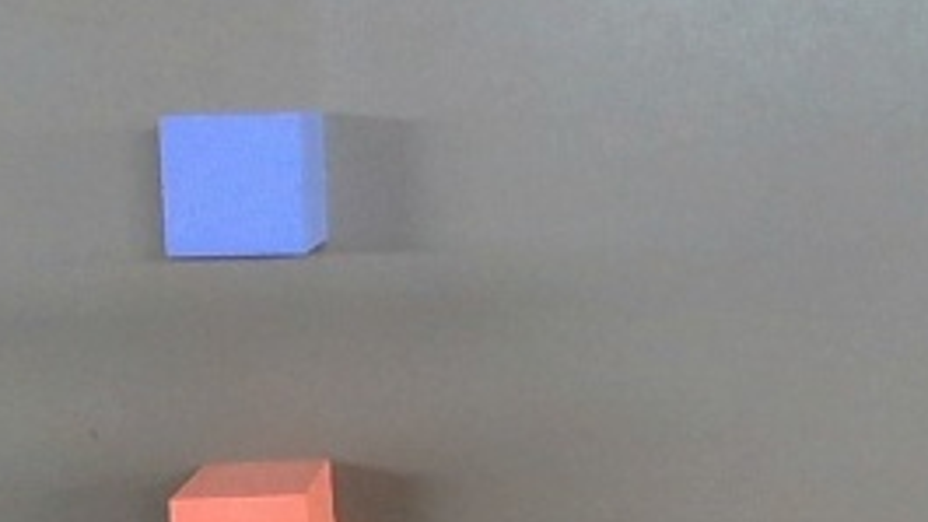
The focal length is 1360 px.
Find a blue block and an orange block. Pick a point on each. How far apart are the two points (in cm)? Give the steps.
Blue block: pixel (243, 176), depth ≈ 57.0 cm
Orange block: pixel (250, 520), depth ≈ 59.6 cm
Difference across the image ≈ 14.9 cm
Depth difference = 59.6 − 57.0 = 2.6 cm
Distance = √(difference across the image² + depth difference²) = √(14.9² + 2.6²) = 15.1 cm
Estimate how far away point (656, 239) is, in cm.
62.9
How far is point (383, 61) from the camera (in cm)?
62.2
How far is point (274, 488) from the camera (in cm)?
60.9
